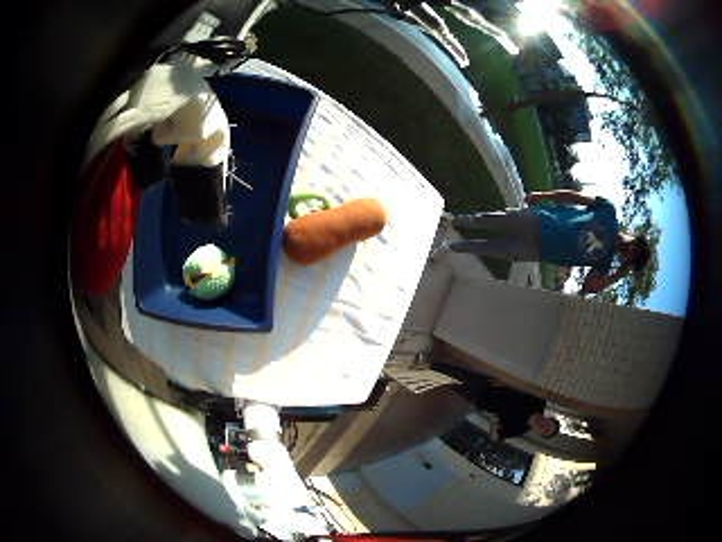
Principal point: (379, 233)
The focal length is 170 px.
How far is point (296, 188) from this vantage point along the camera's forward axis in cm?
29.6

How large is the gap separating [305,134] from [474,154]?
2657 millimetres

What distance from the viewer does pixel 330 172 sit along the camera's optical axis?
1.083ft

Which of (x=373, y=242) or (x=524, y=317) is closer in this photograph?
(x=373, y=242)

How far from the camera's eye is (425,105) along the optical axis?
4.727ft

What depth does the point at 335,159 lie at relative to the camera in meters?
0.332

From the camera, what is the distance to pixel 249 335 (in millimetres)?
260

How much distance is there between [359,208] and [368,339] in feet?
1.080

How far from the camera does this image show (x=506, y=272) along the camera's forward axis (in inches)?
115.62

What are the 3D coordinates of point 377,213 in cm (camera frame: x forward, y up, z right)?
(30.8, 6.7, 0.4)

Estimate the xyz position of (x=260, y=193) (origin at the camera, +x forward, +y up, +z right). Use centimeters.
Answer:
(25.8, 10.3, -20.7)

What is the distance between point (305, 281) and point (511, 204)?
3.969 metres

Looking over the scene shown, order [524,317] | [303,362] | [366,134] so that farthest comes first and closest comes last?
[524,317]
[366,134]
[303,362]

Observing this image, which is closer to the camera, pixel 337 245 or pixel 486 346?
pixel 337 245

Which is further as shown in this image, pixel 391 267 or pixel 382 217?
pixel 391 267

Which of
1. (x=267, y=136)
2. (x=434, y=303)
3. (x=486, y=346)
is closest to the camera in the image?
(x=267, y=136)

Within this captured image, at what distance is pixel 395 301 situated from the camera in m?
0.453

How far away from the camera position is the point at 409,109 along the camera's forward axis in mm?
1343

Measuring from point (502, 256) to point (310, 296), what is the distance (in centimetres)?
136.4

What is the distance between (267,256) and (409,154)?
5.002ft

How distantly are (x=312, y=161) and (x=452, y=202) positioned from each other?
5.837 feet

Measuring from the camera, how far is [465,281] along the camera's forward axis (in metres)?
1.740

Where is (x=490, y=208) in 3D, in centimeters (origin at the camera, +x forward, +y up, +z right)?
(230.1, 65.0, 181.6)
